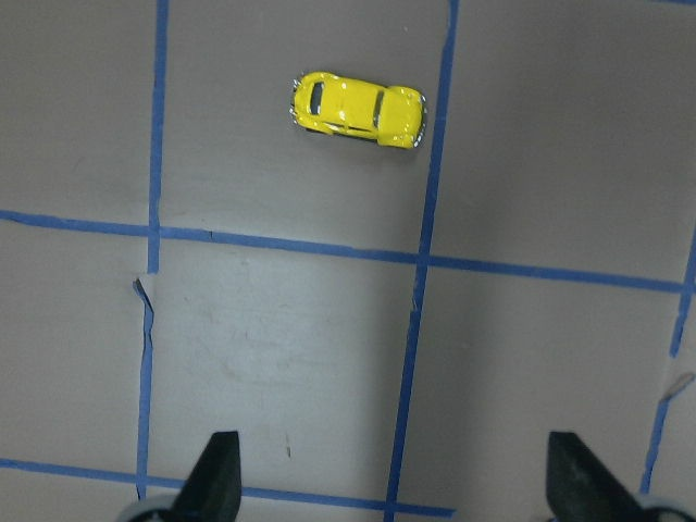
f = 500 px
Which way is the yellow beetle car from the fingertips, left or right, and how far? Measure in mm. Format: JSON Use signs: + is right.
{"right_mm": -27}

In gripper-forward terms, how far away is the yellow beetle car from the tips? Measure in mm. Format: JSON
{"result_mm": 256}

